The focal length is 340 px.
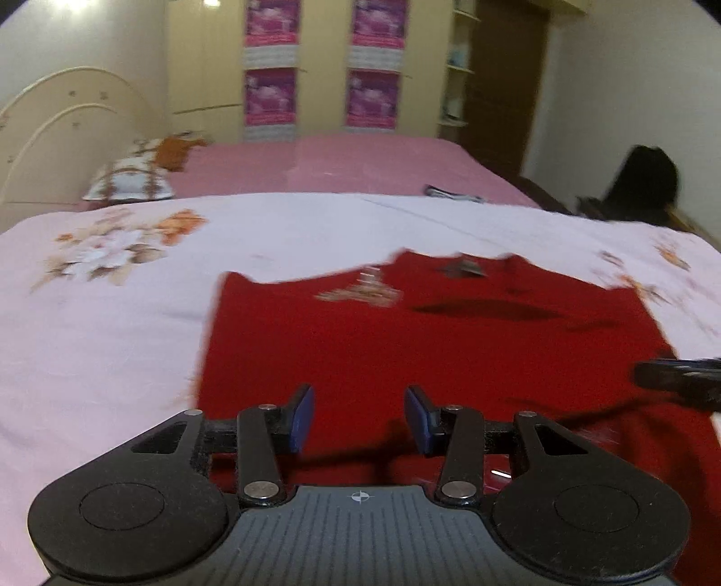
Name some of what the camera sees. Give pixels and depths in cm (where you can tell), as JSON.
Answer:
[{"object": "patterned pillow", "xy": [131, 180], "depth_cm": 96.5}, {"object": "small red garment", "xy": [406, 343], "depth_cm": 21.5}, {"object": "pink bed", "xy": [343, 167], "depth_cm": 123.3}, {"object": "pale floral bedsheet", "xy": [113, 343], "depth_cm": 20.7}, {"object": "cream headboard", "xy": [68, 135]}]

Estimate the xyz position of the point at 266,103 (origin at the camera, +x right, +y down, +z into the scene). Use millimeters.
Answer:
(-675, -1505, 1996)

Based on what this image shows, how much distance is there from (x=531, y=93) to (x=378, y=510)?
143.11 inches

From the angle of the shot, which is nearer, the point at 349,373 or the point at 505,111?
the point at 349,373

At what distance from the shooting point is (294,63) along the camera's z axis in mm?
1832

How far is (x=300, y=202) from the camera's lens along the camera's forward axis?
39.7 cm

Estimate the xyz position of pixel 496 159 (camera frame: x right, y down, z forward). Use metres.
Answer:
(1.362, -1.542, 2.916)

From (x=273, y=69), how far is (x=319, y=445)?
250.6 centimetres

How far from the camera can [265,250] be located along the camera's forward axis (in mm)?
309

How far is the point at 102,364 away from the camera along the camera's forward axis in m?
0.191

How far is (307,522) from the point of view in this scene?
0.053 m

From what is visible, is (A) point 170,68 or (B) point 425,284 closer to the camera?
(B) point 425,284

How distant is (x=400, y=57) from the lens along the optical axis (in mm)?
1887

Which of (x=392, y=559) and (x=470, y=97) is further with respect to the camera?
(x=470, y=97)

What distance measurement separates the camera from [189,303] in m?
0.245

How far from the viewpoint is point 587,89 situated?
1911mm

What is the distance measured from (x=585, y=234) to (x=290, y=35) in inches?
91.50

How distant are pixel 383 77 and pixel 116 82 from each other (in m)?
1.779
